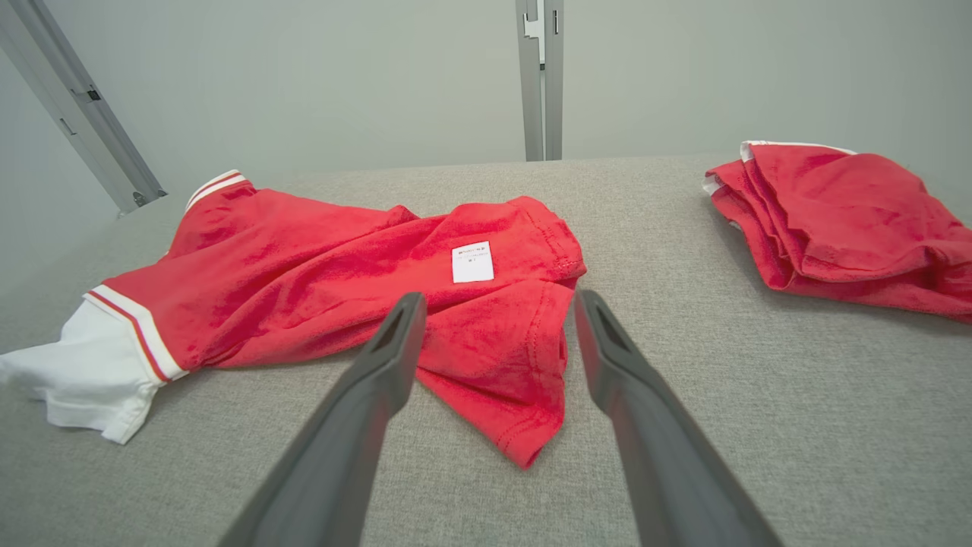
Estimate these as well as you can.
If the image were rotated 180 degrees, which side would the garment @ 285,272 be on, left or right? Right
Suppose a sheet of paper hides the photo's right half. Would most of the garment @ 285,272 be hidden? No
